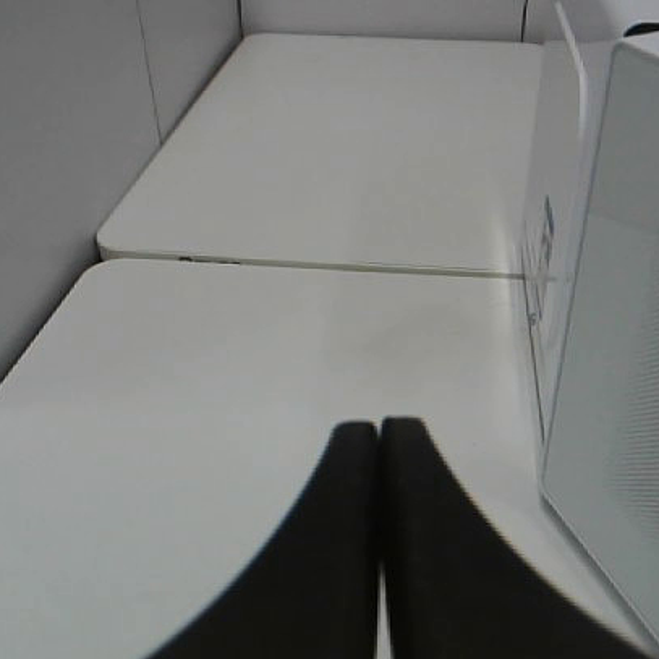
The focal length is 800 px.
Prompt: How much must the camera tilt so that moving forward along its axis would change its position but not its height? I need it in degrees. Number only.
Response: 36

